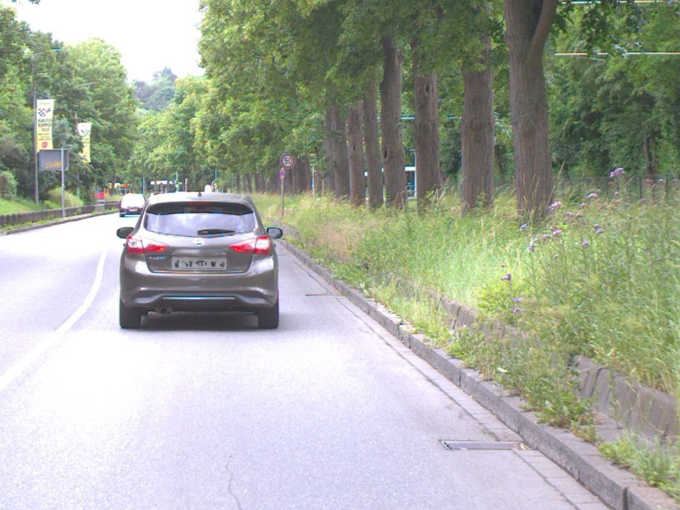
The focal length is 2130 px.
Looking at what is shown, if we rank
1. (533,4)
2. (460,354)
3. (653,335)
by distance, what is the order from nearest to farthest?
(653,335) < (460,354) < (533,4)

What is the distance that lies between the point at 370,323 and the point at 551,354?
416 inches

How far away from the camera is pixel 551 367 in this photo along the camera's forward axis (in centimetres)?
1384

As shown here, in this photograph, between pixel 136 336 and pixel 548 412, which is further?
pixel 136 336

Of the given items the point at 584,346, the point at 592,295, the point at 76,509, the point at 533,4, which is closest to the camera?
the point at 76,509

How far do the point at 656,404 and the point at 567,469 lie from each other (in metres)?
0.68

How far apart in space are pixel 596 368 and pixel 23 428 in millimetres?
3744

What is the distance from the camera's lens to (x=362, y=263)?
35.0m

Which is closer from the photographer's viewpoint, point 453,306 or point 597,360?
point 597,360

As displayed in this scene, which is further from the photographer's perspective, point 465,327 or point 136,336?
point 136,336

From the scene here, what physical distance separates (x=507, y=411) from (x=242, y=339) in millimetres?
8076

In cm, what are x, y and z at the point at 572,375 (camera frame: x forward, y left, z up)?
(1334, -145, -74)

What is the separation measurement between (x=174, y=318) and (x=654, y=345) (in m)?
11.0

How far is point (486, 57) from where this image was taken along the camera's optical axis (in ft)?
116

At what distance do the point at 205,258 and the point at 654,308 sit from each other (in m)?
10.4

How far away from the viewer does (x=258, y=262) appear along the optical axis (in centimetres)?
2248

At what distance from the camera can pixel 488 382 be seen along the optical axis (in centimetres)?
1600

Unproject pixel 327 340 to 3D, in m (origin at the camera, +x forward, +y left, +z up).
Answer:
(22.59, 0.13, -0.90)

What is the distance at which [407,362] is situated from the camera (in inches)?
768

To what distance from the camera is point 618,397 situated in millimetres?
13157

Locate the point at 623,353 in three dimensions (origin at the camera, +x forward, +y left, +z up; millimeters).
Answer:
(13151, -1736, -598)

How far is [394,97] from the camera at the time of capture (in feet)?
193

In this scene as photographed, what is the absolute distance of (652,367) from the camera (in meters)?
12.5
